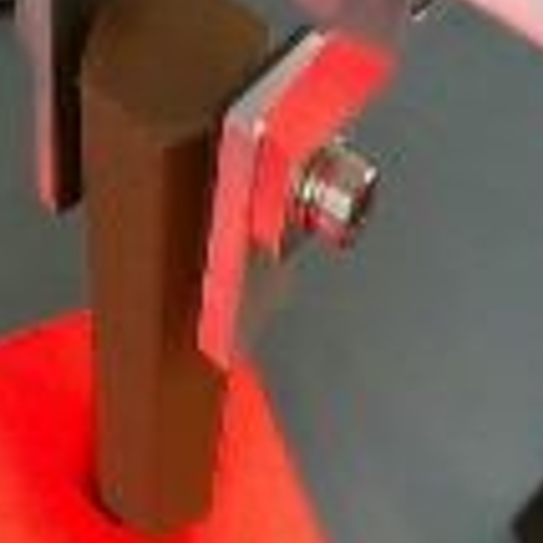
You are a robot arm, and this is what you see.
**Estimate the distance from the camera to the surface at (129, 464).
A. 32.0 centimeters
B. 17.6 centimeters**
B

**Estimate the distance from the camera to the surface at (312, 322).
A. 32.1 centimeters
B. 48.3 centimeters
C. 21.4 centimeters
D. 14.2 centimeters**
A

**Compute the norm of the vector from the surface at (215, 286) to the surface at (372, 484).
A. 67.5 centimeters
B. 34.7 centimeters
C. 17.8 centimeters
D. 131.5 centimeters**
C

